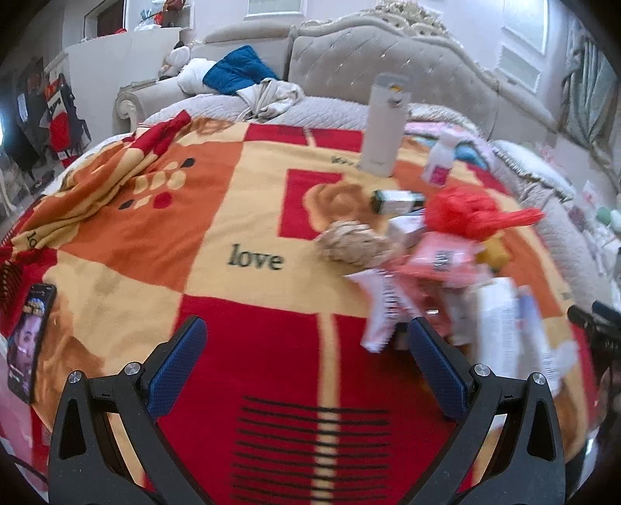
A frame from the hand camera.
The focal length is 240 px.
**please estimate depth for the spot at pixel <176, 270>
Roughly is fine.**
21 cm or so.

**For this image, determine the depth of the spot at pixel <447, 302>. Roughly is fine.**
It's roughly 19 cm from the lens.

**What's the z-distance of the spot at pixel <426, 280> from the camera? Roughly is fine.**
20 cm from the camera.

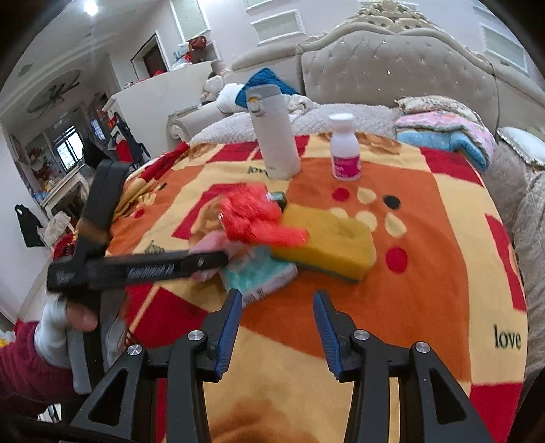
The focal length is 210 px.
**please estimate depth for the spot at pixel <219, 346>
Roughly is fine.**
8 cm or so.

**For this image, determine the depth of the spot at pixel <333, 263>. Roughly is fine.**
It's roughly 19 cm from the lens.

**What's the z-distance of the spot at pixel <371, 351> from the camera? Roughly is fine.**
7 cm from the camera.

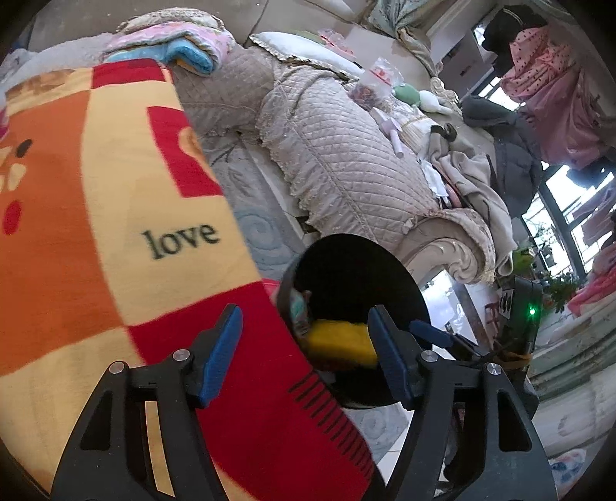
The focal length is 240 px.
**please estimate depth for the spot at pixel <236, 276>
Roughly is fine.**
17 cm or so.

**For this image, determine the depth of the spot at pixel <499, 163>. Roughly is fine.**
It's roughly 82 cm from the lens.

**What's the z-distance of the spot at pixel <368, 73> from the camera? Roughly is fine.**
85 cm from the camera.

